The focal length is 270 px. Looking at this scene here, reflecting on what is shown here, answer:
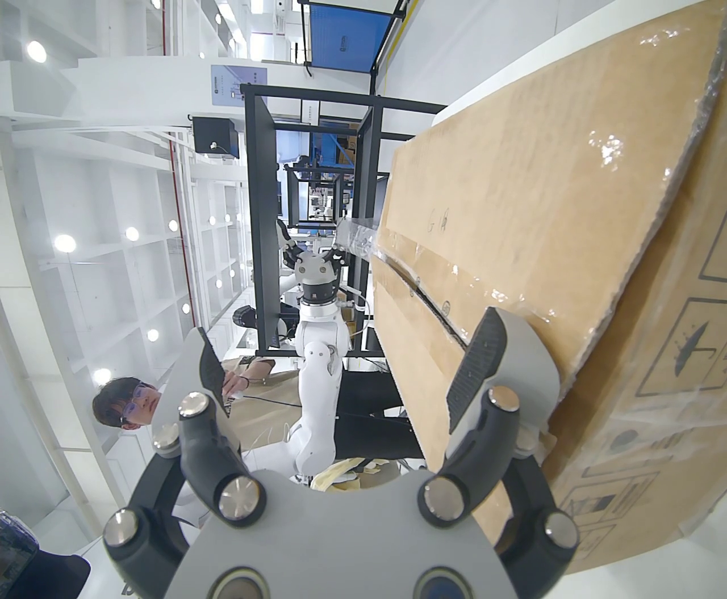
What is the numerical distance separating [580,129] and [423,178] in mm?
136

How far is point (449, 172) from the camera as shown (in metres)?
0.170

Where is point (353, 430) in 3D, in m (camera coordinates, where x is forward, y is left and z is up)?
(0.941, 0.012, -0.445)

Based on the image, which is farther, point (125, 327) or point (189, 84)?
point (125, 327)

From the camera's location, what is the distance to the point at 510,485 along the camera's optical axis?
7.5 cm

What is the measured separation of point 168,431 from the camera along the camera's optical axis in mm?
75

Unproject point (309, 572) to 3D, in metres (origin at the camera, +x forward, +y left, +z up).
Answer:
(0.048, 0.009, -0.049)

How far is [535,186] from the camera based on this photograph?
3.99 inches

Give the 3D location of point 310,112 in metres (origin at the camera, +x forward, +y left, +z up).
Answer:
(2.858, 0.498, 2.037)

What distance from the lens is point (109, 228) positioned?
11.680 feet

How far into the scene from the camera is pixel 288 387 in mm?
989

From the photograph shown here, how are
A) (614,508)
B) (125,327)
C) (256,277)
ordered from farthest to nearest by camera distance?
1. (125,327)
2. (256,277)
3. (614,508)

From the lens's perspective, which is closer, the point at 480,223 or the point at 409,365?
the point at 480,223

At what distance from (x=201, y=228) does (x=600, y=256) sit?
607.9 centimetres

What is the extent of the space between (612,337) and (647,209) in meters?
0.038

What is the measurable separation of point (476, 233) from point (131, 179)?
5421 mm

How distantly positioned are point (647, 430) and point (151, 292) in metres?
5.459

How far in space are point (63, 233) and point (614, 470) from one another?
454.6 cm

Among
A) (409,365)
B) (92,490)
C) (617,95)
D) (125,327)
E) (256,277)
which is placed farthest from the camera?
(125,327)

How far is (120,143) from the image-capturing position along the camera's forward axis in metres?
3.586

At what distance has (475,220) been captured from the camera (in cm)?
14.0

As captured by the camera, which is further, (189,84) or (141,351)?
(141,351)

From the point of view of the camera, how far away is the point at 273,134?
2.924ft
